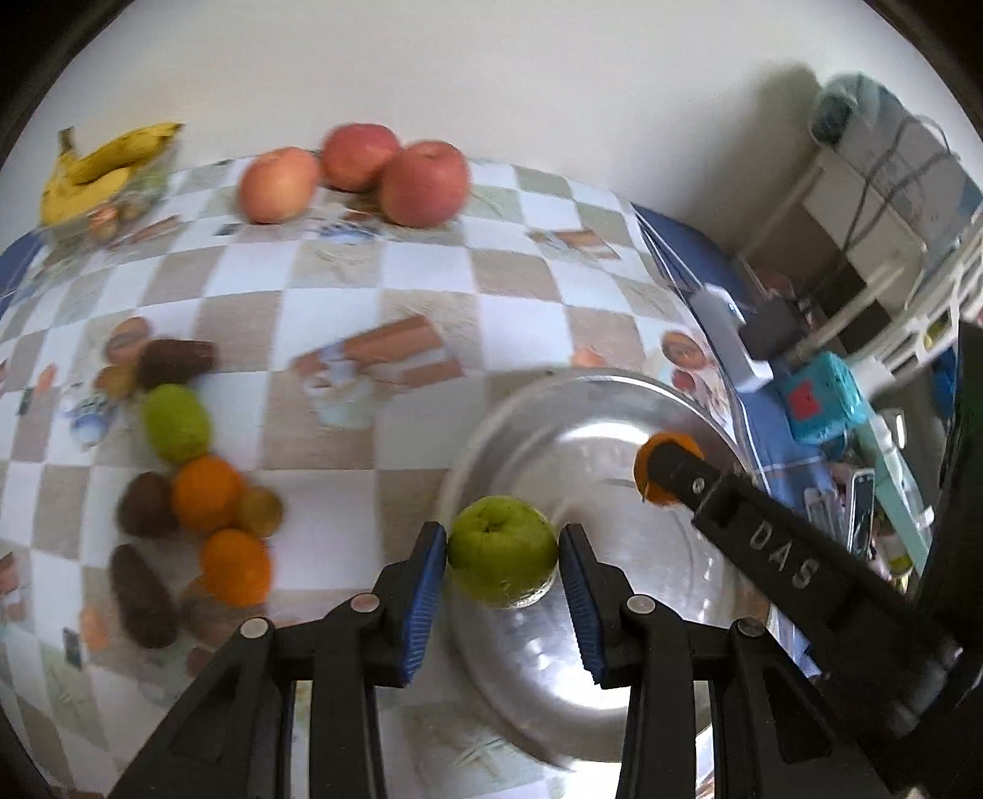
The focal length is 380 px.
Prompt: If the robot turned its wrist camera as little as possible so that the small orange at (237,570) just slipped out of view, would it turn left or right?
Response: right

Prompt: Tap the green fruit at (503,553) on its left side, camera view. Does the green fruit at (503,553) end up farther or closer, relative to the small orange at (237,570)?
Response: farther

